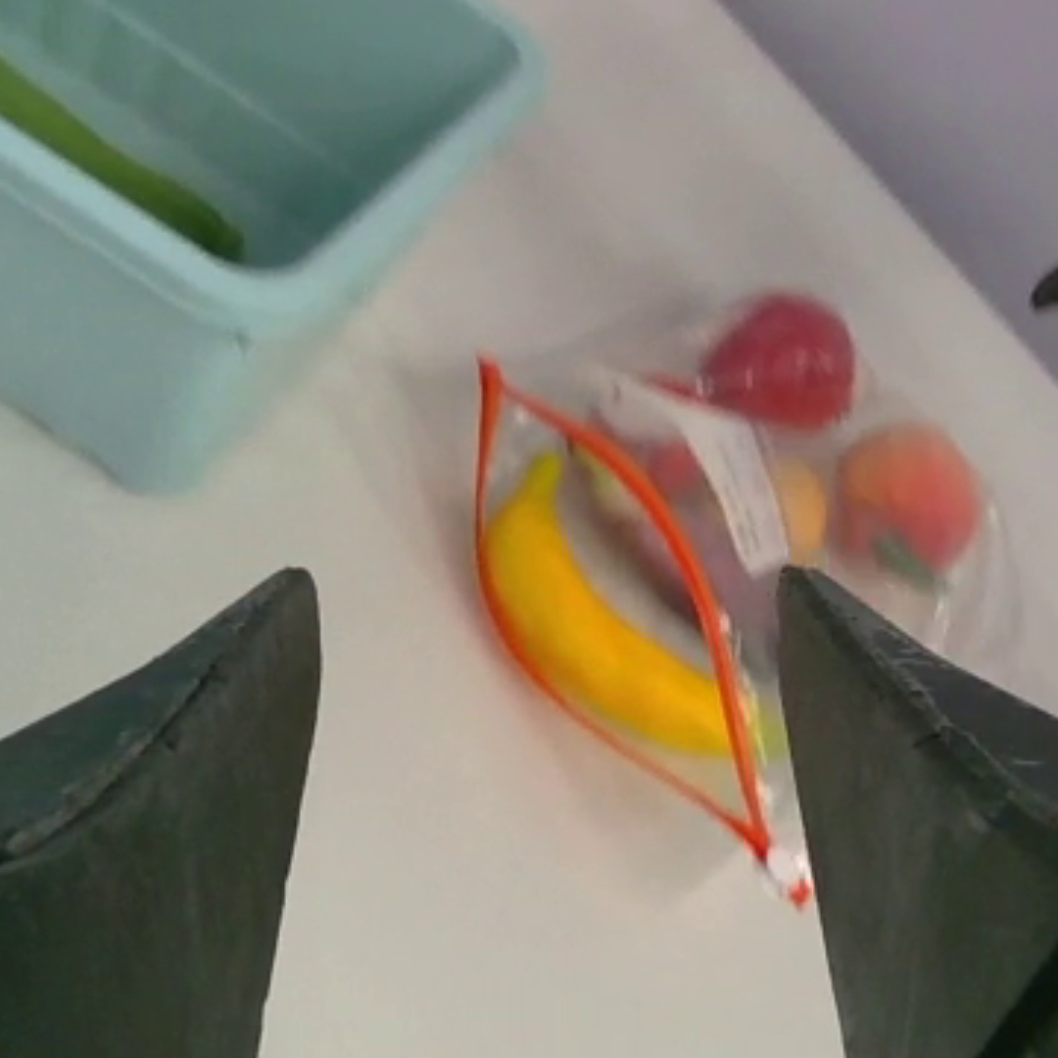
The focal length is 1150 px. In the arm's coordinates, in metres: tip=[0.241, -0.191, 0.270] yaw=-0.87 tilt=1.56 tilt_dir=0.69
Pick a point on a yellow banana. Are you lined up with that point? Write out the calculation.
Yellow banana: pixel (598, 659)
Spot straight below the gripper: (186, 1037)
Gap right in the image ≈ 0.123 m
Gap up in the image ≈ 0.136 m
Image right, in the arm's axes = (cos(yaw), sin(yaw)) = (cos(-0.87), sin(-0.87)) = (0.645, -0.764)
Image up, in the arm's axes = (-sin(yaw), cos(yaw)) = (0.764, 0.645)
Move = gap right · image right + gap up · image up = 0.123 · (0.645, -0.764) + 0.136 · (0.764, 0.645) = (0.183, -0.006) m
Goal = tip + move = (0.241, -0.191) + (0.183, -0.006) = (0.424, -0.197) m
Length of the move = √(0.183² + (-0.006)²) = 0.183 m
Lined up (within 0.02 m)? 0.183 ≥ 0.02, so no
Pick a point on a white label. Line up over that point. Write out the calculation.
White label: pixel (645, 412)
Spot straight below the gripper: (186, 1037)
Gap right in the image ≈ 0.122 m
Gap up in the image ≈ 0.221 m
Image right, in the arm's axes = (cos(yaw), sin(yaw)) = (cos(-0.87), sin(-0.87)) = (0.645, -0.764)
Image up, in the arm's axes = (-sin(yaw), cos(yaw)) = (0.764, 0.645)
Move = gap right · image right + gap up · image up = 0.122 · (0.645, -0.764) + 0.221 · (0.764, 0.645) = (0.248, 0.049) m
Goal = tip + move = (0.241, -0.191) + (0.248, 0.049) = (0.489, -0.142) m
Length of the move = √(0.248² + 0.049²) = 0.253 m
Already lined up (within 0.02 m)? 0.253 ≥ 0.02, so no
